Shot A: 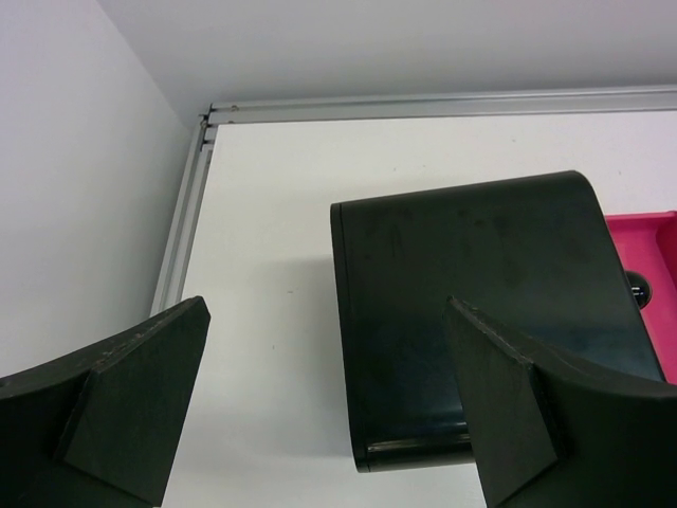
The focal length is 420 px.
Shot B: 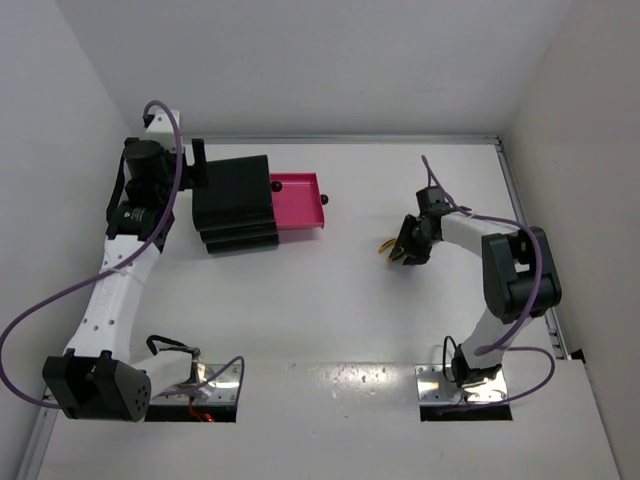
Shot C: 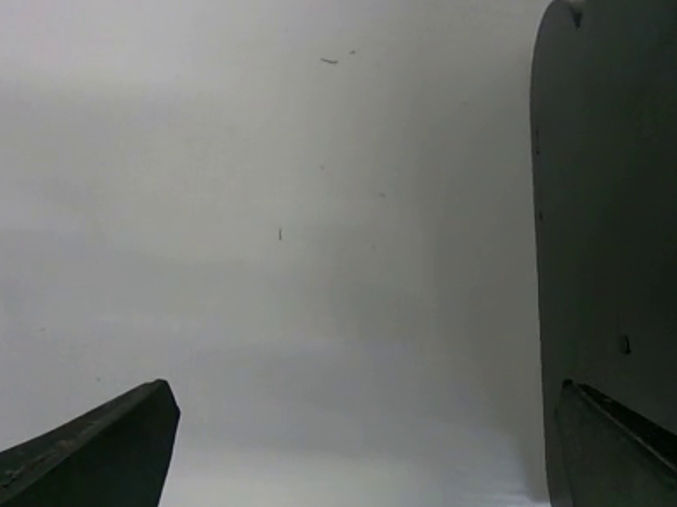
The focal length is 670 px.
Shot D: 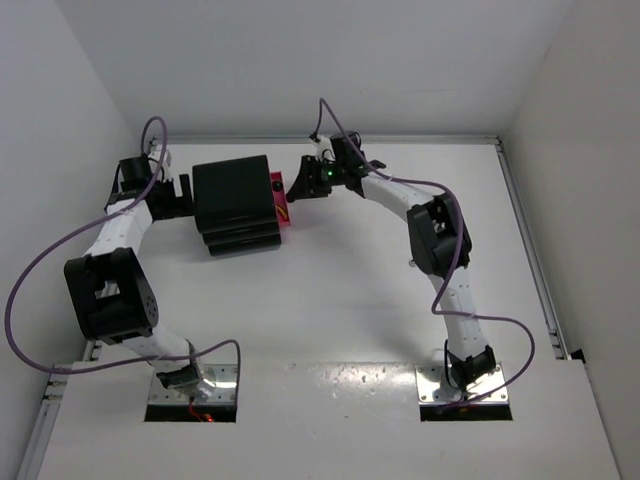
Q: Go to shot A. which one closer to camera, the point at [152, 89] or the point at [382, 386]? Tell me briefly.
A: The point at [382, 386] is nearer the lens.
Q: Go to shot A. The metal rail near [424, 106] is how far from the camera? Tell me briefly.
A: Looks like 0.568m.
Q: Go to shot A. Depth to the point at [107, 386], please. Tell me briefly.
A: Maybe 0.087m.
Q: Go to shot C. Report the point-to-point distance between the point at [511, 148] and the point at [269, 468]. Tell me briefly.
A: Approximately 0.156m.
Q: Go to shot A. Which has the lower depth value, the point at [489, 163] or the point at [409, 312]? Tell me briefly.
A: The nearer one is the point at [409, 312].
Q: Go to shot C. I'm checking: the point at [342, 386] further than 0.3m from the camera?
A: No.
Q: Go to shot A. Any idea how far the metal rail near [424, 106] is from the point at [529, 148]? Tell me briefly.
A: Roughly 0.149m.
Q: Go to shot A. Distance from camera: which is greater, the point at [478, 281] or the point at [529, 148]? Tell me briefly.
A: That would be the point at [529, 148].
